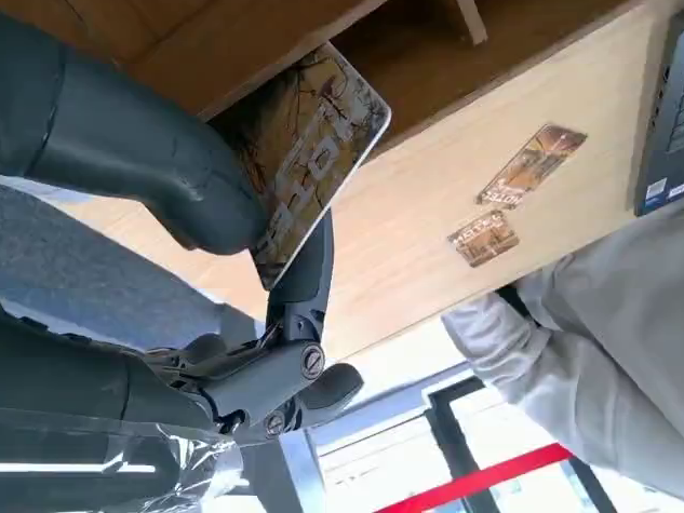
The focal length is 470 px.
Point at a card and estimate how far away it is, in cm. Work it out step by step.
Position in the image: (555, 140)
Opposite edges: (495, 202), (567, 130)
Span in pixels = √((567 − 495)² + (202 − 130)²) = 102 px
Physical span ≈ 8.0 cm
Depth = focal length × physical span ÷ span in pixels = 470 × 8.0 ÷ 102 = 36.9 cm
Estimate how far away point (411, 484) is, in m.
3.646
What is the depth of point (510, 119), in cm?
33.7
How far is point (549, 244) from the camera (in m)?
0.519
